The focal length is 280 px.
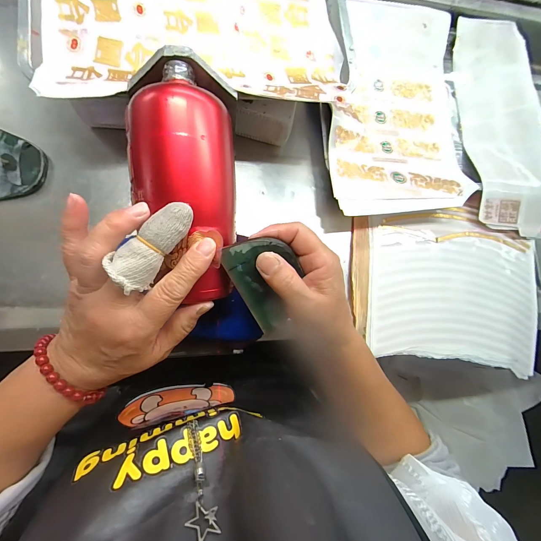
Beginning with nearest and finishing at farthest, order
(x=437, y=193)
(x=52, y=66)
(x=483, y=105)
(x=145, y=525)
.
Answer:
(x=145, y=525)
(x=52, y=66)
(x=437, y=193)
(x=483, y=105)

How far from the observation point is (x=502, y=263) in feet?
1.332

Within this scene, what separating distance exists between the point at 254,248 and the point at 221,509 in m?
0.178

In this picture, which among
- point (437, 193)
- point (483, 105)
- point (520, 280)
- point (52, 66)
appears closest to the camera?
point (52, 66)

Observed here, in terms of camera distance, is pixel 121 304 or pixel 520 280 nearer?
pixel 121 304

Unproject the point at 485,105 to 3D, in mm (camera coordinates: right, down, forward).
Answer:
(341, -261, 450)

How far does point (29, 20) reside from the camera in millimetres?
270

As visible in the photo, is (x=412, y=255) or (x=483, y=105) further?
(x=483, y=105)

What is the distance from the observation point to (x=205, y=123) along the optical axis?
0.219m

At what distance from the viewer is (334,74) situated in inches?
13.15

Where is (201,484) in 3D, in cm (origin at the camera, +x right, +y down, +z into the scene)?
(-4.8, 14.7, 18.5)

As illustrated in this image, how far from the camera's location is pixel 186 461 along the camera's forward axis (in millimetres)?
199

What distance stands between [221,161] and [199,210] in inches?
1.77

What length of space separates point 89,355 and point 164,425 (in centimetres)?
9.0

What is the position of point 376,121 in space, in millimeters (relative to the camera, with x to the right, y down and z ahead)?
(149, -211, 398)

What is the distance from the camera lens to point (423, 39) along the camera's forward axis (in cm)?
42.2

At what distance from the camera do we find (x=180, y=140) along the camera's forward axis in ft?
0.702

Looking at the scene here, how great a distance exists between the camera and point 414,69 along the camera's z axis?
421 millimetres

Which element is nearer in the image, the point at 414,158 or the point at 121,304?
the point at 121,304

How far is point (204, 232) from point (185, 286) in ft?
0.142

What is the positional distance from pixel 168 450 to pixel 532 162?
602 millimetres

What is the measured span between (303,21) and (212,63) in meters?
0.130

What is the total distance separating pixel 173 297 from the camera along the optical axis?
186mm
